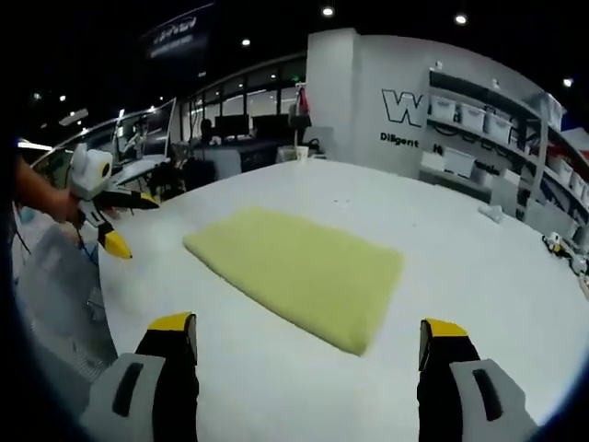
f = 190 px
I'd like the distance from the camera to point (155, 150). Use cm.

55

What's the depth of point (274, 94) in this frame in cm?

323

Depth check: is point (199, 95) in front of point (181, 215) from the camera's point of view?

nope

